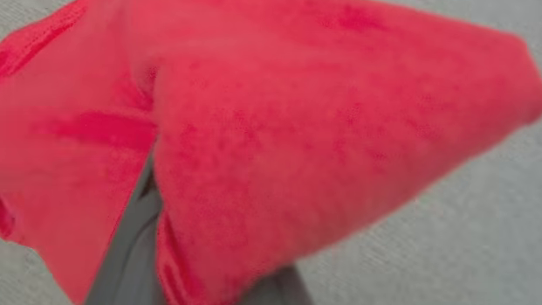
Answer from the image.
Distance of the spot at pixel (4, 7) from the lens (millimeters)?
208 millimeters.
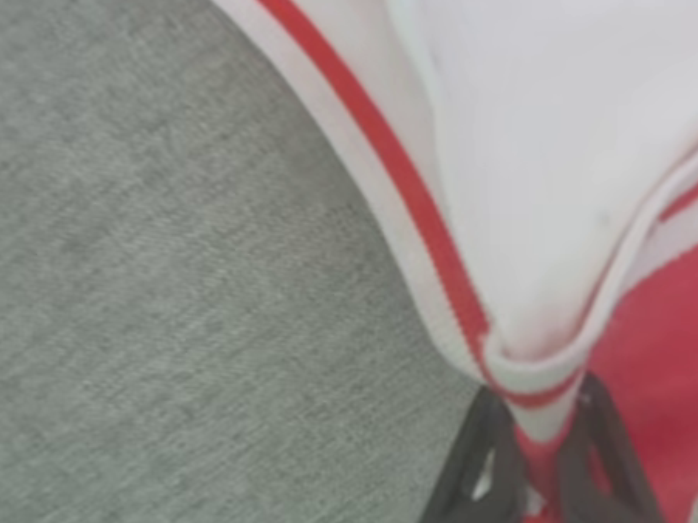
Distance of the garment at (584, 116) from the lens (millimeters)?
118 millimeters.
